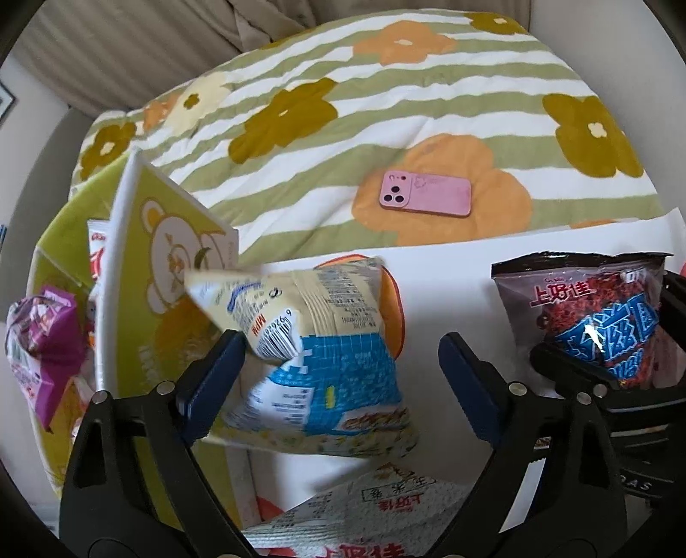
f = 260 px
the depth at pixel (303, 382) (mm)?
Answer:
approx. 87mm
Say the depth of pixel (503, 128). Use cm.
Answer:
approx. 37.0cm
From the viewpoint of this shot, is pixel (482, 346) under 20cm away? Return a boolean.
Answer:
true
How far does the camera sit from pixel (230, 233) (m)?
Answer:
approx. 0.199m
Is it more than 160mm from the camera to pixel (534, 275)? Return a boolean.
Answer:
false
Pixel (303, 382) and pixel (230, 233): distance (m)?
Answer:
approx. 0.151m
